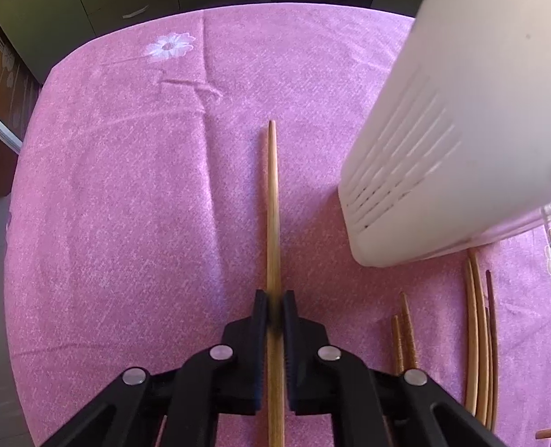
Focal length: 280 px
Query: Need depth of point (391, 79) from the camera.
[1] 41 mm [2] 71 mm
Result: 2
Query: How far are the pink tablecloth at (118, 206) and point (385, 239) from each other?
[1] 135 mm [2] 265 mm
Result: 1
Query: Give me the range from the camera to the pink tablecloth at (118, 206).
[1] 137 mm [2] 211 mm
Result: 1
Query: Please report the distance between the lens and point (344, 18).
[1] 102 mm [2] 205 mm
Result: 2
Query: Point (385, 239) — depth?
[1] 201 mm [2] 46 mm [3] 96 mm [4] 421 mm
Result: 3
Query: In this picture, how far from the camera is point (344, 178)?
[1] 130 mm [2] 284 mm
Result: 1
